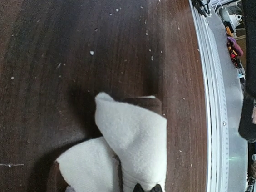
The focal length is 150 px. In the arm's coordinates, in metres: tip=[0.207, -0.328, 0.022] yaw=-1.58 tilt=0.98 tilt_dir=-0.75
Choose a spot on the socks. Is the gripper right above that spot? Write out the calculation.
Socks: at (133, 139)
Spot straight below the gripper: (129, 186)
Error right in the image: about -0.018 m, ignoring height (the point only appears right of the landing spot because of the viewpoint)
Error up in the image: about 0.035 m
Image right, in the arm's axes = (cos(yaw), sin(yaw)) = (cos(-1.58), sin(-1.58)) = (-0.009, -1.000)
Image up, in the arm's axes = (-sin(yaw), cos(yaw)) = (1.000, -0.009)
Move = error right * image right + error up * image up = -0.018 * (-0.009, -1.000) + 0.035 * (1.000, -0.009) = (0.035, 0.018) m
New position = tip + move = (0.207, -0.328) + (0.035, 0.018) = (0.242, -0.310) m
Distance to move = sqrt(0.035^2 + 0.018^2) = 0.039 m
Lined up (within 0.02 m)? 0.039 >= 0.02, so no
